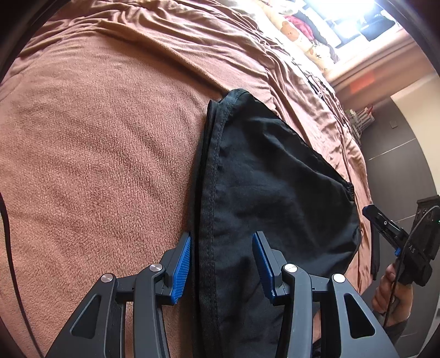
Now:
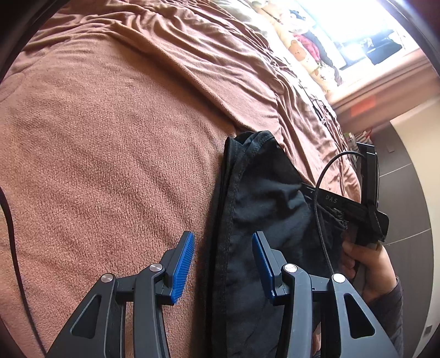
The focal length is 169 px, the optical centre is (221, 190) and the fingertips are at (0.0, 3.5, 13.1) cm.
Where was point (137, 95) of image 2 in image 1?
[125, 74]
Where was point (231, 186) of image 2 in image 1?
[216, 139]
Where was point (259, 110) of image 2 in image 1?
[248, 81]
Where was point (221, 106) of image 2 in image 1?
[206, 77]
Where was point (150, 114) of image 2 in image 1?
[138, 88]
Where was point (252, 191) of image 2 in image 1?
[236, 140]
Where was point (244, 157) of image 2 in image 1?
[222, 108]
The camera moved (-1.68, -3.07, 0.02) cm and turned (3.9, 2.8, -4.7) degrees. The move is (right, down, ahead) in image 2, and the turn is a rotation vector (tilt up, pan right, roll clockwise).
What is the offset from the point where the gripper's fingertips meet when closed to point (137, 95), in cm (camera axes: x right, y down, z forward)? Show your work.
Same point in image 1: (125, 74)
Lens distortion: too large to triangulate
Estimated depth ≈ 12.9 cm
Right of the camera ≈ -8.1 cm
Down from the camera ≈ -9.1 cm
Offset = (right, down, depth) - fingertips = (-8.1, -9.1, 12.9) - (0.0, 3.5, 13.1) = (-8.1, -12.6, -0.2) cm
If I closed now, would that point be between the fingertips? no
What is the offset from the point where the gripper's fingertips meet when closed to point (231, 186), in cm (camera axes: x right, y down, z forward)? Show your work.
Same point in image 1: (216, 139)
Lens distortion: small
With the camera's turn undone = (216, 139) rotated by (-3.9, -2.8, 4.7) degrees = (212, 151)
Shift in y = 151 - 186 = -35 px
Pixels from centre = 151 - 190 = -39 px
Depth = (focal length · move down - pixels from centre · move ahead) / shift = (169 · (-3.07) - (-39) · 0.02) / (-35) = (-518.83 - (-0.78)) / (-35) = -518.05 / (-35) = 14.8 cm
Right of the camera = (x - centre x) · depth / focal length = (231 - 221) · 14.8 / 169 = 0.9 cm
Down from the camera = (y - centre y) · depth / focal length = (186 - 190) · 14.8 / 169 = -0.4 cm
Offset = (right, down, depth) - fingertips = (0.9, -0.4, 14.8) - (0.0, 3.5, 13.1) = (0.9, -3.9, 1.7) cm
If I closed now, would that point be between the fingertips? no
